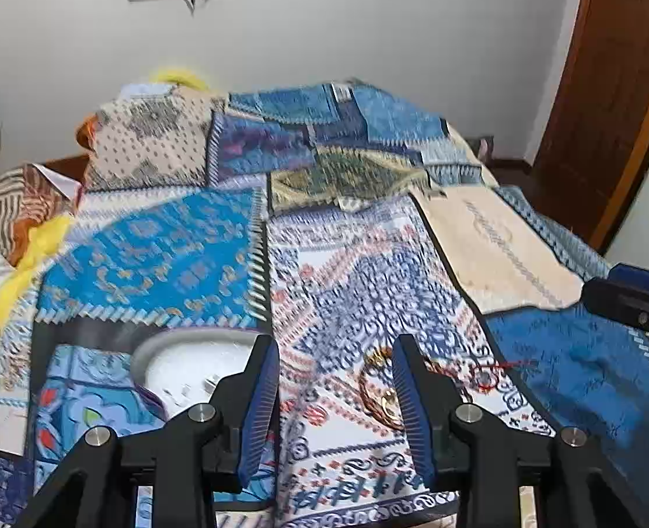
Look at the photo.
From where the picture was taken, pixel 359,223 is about 0.38 meters away.
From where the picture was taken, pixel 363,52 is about 1.37 meters away.
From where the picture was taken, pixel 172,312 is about 0.28 meters away.
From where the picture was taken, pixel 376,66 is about 1.43 meters away.
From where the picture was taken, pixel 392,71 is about 1.47 meters away.
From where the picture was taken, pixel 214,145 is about 0.60 meters away.
